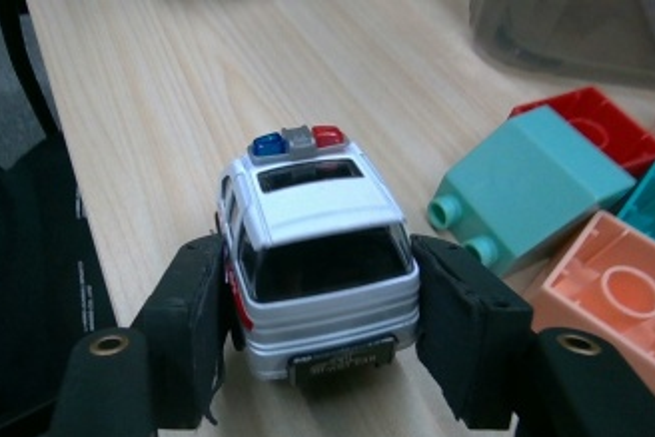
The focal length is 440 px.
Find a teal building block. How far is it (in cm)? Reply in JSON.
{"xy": [536, 178], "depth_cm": 11.2}
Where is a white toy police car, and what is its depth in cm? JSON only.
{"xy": [320, 266], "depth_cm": 7.8}
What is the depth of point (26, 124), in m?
0.962
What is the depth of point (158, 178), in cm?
14.5
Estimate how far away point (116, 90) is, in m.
0.170
